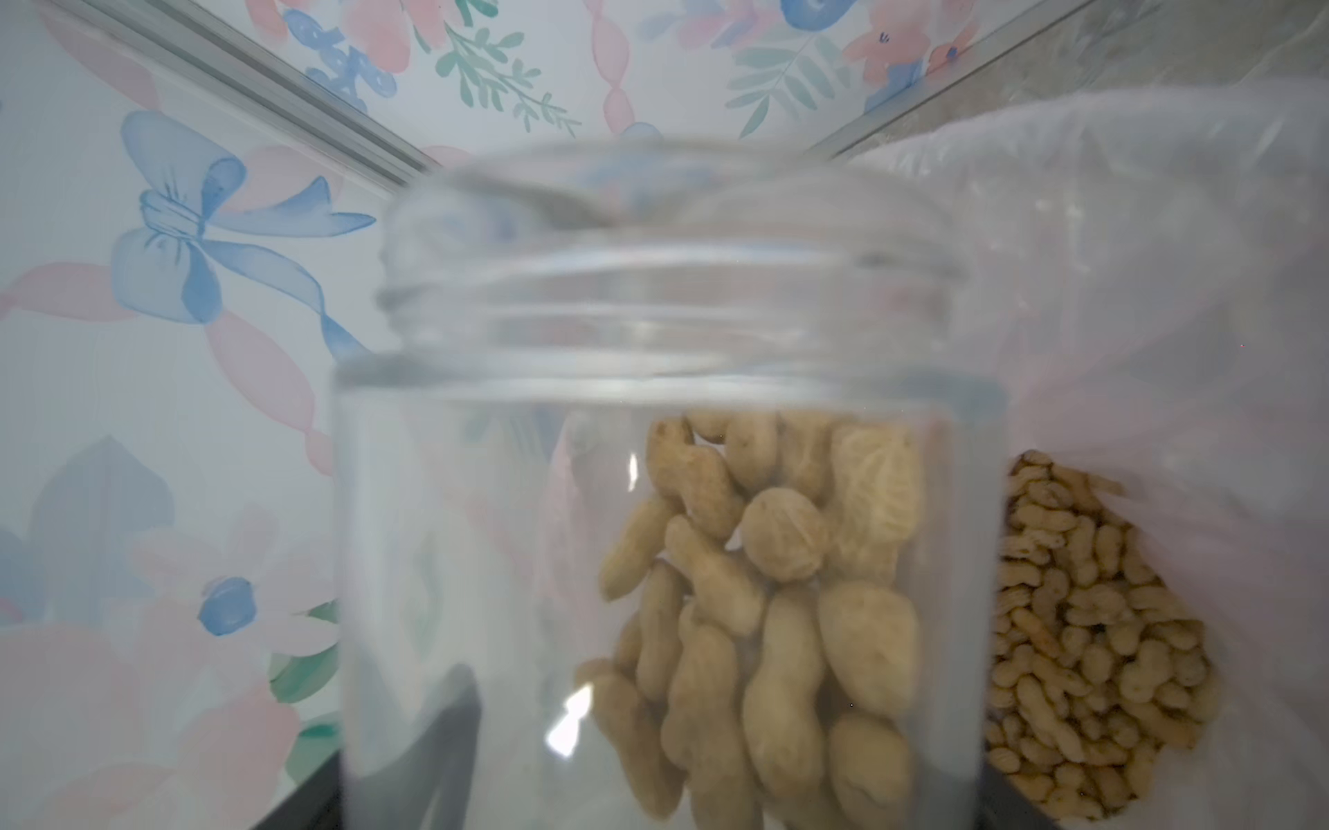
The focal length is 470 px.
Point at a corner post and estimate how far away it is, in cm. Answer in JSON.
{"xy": [324, 108], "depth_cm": 39.0}
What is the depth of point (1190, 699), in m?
0.249
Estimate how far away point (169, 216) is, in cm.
31.2
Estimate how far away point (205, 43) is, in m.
0.336
